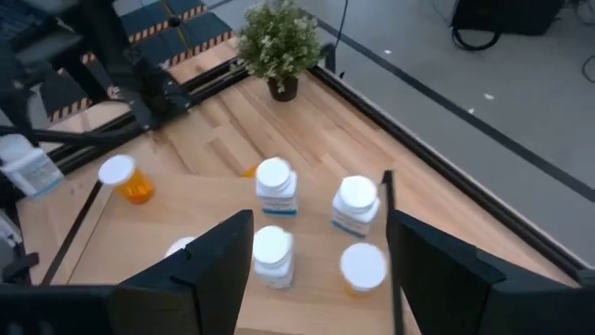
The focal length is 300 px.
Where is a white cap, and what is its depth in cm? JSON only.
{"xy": [363, 259], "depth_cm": 30.1}
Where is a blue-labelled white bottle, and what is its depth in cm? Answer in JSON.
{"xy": [275, 176], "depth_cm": 34.6}
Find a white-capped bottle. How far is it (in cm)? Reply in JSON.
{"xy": [273, 240], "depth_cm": 30.1}
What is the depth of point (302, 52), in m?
0.598
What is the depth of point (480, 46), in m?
2.022
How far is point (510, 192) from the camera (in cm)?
146.3
